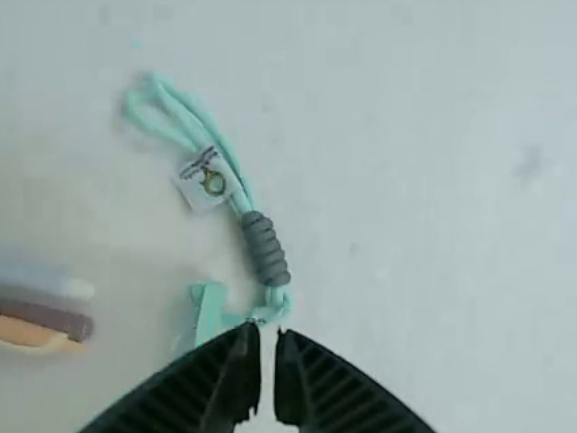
Estimate the distance that separates the point at column 354, row 344 and the small tag near column 205, row 175.
approx. 0.115 meters
For this image, is the point at column 354, row 344 less than 0.1 meters away from the camera? Return a boolean.
false
What distance is the small tag near column 205, row 175 from the camera at?
approx. 0.314 meters
What distance is the grey bead near column 266, row 249 from the camera at?
approx. 0.304 meters
